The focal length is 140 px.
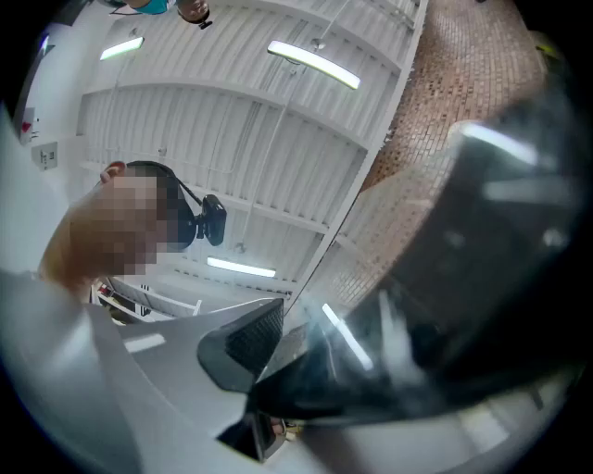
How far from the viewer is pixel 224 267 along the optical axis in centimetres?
219.7

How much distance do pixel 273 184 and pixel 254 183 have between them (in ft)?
1.002

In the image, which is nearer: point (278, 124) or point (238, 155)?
point (278, 124)

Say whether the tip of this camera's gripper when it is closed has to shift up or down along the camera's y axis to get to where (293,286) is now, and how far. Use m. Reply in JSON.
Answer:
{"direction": "down", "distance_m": 1.242}

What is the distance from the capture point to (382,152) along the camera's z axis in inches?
59.61

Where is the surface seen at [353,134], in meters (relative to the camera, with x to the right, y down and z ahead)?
(0.837, -1.470, 1.736)

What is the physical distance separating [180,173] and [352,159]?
112.40 inches

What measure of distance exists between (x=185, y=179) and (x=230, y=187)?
0.808 metres

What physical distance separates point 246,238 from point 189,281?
5.897 ft

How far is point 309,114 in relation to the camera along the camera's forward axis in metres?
1.558

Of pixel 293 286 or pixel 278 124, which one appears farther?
pixel 293 286

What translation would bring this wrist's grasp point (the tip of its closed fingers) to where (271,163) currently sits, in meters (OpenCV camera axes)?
(-0.382, -1.108, 1.840)

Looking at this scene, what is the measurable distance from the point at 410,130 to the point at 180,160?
3.194 metres

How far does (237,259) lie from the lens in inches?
107.90

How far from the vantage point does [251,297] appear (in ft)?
9.734

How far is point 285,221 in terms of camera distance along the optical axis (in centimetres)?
233.2

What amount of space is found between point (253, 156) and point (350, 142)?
1504 millimetres

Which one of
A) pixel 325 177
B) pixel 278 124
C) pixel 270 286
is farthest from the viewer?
pixel 270 286

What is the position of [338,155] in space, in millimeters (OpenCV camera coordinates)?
(663, -1240, 2011)

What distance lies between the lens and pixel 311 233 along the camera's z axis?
2.668m

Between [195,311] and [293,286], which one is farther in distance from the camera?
[293,286]

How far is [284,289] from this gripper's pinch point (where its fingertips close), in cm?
348.8

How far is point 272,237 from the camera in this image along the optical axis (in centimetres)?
258.6

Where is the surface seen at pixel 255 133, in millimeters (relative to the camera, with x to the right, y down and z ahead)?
(-591, -1419, 1692)

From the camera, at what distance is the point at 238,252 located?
2.137 metres

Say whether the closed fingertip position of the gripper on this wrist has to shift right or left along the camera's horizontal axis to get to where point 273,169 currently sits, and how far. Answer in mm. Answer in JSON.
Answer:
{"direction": "left", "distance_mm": 345}

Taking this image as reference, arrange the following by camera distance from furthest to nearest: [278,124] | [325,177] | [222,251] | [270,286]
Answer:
[270,286] → [222,251] → [325,177] → [278,124]
